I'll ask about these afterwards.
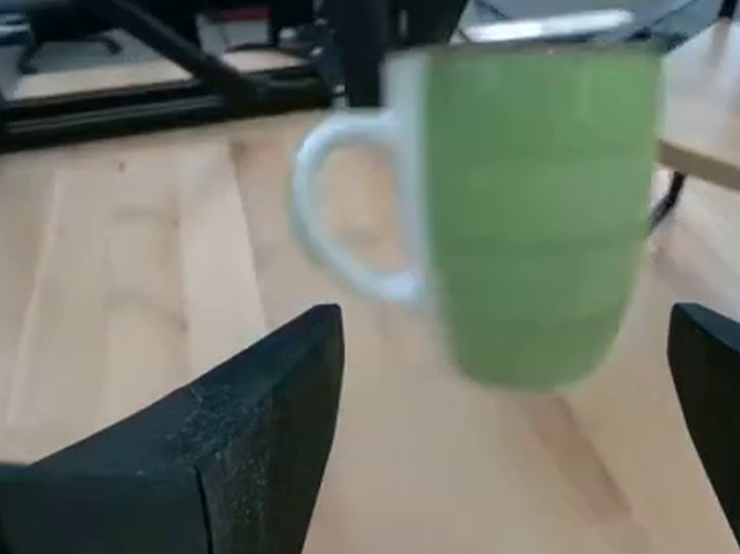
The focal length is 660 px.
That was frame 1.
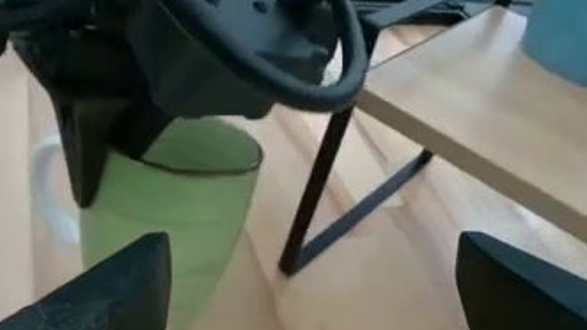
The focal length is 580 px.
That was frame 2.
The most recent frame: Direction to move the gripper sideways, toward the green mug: left.
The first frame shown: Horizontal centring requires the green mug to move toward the left.
